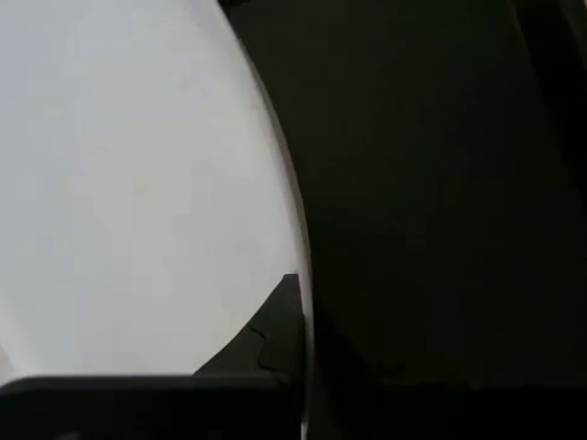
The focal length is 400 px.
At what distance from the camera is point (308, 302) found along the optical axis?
0.294 ft

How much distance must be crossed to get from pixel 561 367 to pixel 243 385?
0.264 metres

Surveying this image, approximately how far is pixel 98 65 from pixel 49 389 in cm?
18.9

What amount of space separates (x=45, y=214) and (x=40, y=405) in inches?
9.08

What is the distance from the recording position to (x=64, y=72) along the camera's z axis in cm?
19.3

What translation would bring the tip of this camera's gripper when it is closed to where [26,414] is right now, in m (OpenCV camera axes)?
(-0.028, -0.002, -0.076)

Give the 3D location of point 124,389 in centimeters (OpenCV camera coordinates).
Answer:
(-1.5, 1.5, 3.4)

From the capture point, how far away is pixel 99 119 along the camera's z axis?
0.194m

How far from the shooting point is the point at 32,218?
0.232m

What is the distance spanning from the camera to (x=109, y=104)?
18.8cm

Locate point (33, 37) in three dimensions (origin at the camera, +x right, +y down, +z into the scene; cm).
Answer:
(-13.2, -9.3, 19.3)

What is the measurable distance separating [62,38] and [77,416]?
208 millimetres

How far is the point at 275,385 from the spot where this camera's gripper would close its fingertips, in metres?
0.076

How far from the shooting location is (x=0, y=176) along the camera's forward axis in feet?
0.763

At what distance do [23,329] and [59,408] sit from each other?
26.6cm

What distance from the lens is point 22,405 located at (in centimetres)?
3.4

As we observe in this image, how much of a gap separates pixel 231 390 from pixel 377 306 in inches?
8.72

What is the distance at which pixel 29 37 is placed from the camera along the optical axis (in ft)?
0.637

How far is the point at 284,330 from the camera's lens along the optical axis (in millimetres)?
73

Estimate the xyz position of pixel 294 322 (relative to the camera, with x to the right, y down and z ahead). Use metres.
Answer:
(0.000, 0.020, 0.077)
